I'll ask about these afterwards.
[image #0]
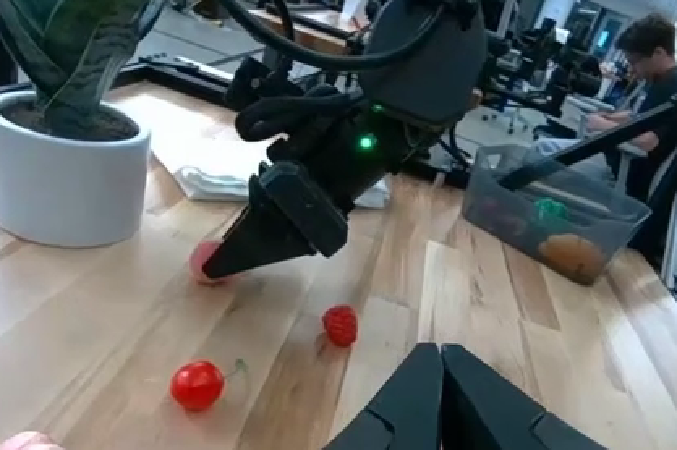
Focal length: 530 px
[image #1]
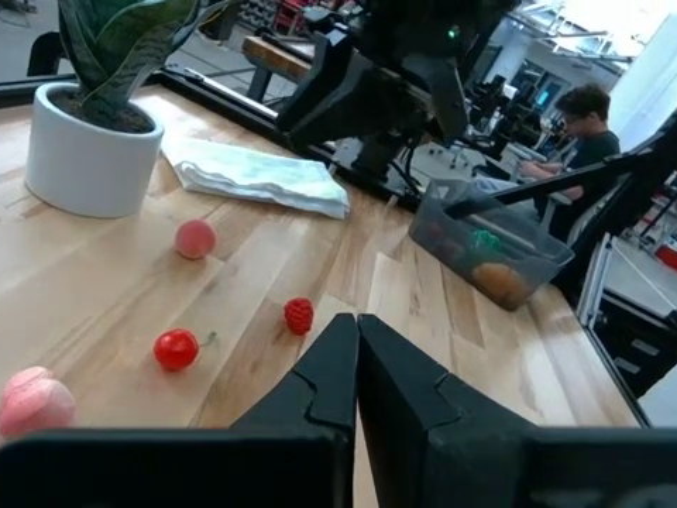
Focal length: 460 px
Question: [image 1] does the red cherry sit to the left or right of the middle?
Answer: left

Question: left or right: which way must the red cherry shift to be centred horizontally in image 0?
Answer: right

